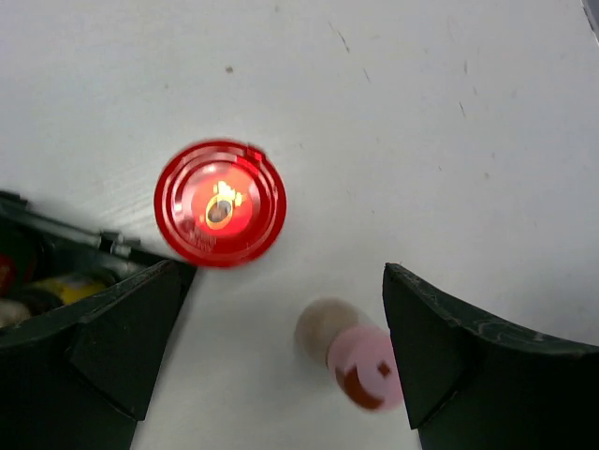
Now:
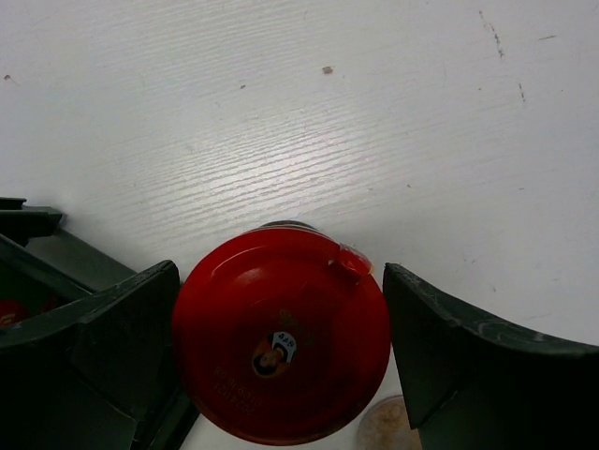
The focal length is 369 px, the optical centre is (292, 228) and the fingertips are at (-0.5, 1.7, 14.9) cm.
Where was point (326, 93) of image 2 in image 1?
[230, 87]
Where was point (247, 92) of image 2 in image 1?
[170, 91]
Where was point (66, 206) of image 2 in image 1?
[30, 193]
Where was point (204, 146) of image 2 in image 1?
[144, 137]
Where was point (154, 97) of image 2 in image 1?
[96, 99]
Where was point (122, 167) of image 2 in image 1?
[75, 157]
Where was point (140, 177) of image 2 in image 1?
[93, 164]
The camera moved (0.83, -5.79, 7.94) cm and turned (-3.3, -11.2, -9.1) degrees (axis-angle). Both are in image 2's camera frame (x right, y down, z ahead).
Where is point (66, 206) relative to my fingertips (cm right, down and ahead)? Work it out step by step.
In image 1: (30, 193)
Lens distortion: small
With the camera's turn undone = (30, 193) rotated by (3.3, 11.2, 9.1) degrees = (133, 144)
Parallax in x = 133 - 66 = 67 px
Pixels from centre = 133 - 292 = -159 px
Depth = (focal length * move right - pixels from centre * move ahead) / parallax = (369 * 0.83 - (-159) * 7.94) / 67 = (306.27 - (-1262.46)) / 67 = 1568.73 / 67 = 23.4 cm
Right of the camera ~ -14.5 cm
Down from the camera ~ -1.4 cm
From the fingertips = (right, down, depth) - fingertips = (-14.5, -1.4, 23.4) - (-0.5, 1.7, 14.9) = (-14.0, -3.1, 8.5) cm
Between the fingers? no
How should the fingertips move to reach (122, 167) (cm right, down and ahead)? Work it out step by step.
In image 1: (75, 157)
Lens distortion: small
With the camera's turn undone = (75, 157) rotated by (3.3, 11.2, 9.1) degrees = (175, 116)
Parallax in x = 175 - 122 = 53 px
Pixels from centre = 175 - 292 = -117 px
Depth = (focal length * move right - pixels from centre * move ahead) / parallax = (369 * 0.83 - (-117) * 7.94) / 53 = (306.27 - (-928.98)) / 53 = 1235.25 / 53 = 23.3 cm
Right of the camera = (x - centre x) * depth / focal length = (122 - 292) * 23.3 / 369 = -10.7 cm
Down from the camera = (y - centre y) * depth / focal length = (167 - 228) * 23.3 / 369 = -3.9 cm
From the fingertips = (right, down, depth) - fingertips = (-10.7, -3.9, 23.3) - (-0.5, 1.7, 14.9) = (-10.2, -5.6, 8.4) cm
Between the fingers? no
